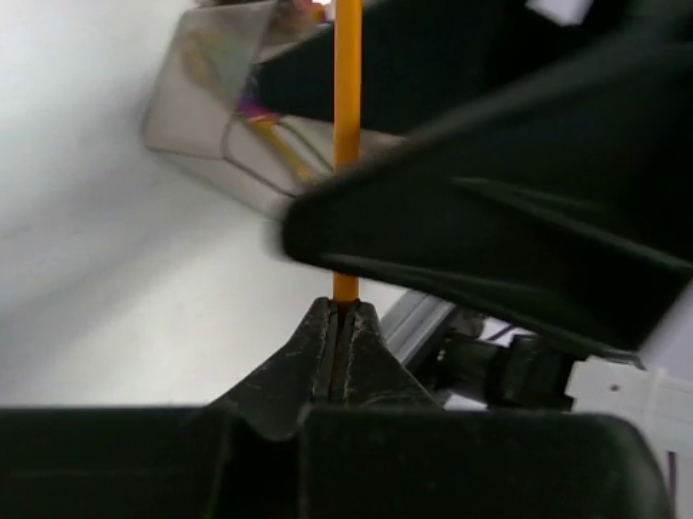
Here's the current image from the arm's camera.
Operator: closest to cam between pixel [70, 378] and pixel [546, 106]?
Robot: Pixel [546, 106]
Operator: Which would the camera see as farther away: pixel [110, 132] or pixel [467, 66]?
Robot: Pixel [110, 132]
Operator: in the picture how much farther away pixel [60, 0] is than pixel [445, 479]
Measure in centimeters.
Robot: Approx. 19.5cm
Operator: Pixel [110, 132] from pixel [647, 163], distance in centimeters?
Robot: Approx. 22.8cm
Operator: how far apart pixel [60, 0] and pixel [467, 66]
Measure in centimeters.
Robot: Approx. 16.9cm
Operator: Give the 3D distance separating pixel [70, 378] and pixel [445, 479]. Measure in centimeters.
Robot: Approx. 26.9cm
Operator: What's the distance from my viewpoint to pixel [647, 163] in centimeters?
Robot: Approx. 10.0cm
